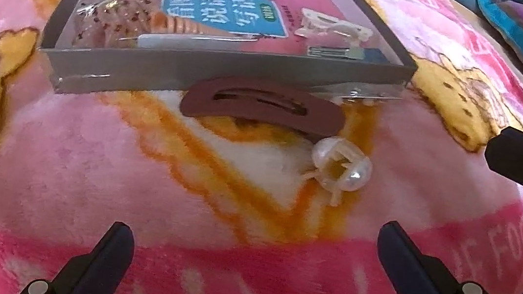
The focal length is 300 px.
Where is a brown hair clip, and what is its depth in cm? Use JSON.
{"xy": [262, 109], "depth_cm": 18.7}
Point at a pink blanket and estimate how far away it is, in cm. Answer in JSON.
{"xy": [59, 175], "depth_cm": 14.6}
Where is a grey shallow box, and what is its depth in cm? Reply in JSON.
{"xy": [225, 72], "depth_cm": 20.1}
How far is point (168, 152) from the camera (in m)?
0.174
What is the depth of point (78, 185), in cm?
14.6
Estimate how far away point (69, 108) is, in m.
0.177
